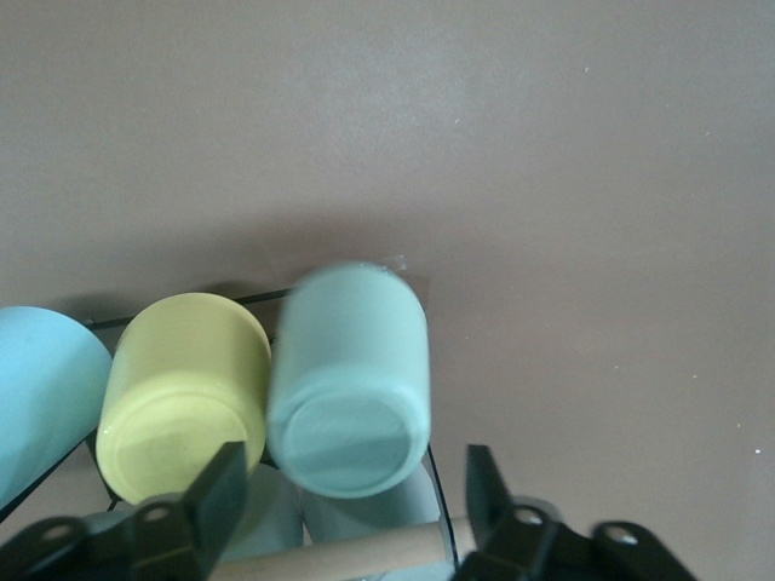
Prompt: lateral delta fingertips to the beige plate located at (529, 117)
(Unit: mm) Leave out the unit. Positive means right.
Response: No beige plate in view

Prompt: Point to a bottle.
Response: Bottle not found

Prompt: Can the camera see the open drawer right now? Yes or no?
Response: No

